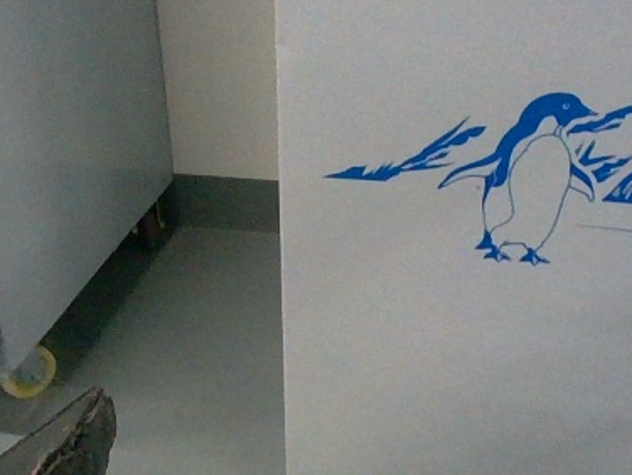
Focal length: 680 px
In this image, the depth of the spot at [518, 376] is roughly 48 cm.
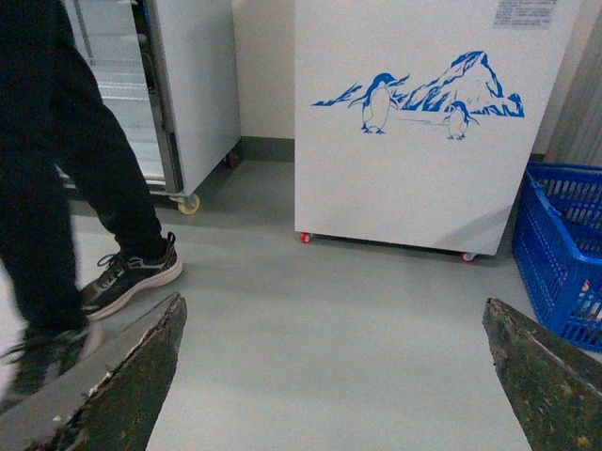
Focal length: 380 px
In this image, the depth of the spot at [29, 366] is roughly 72 cm.
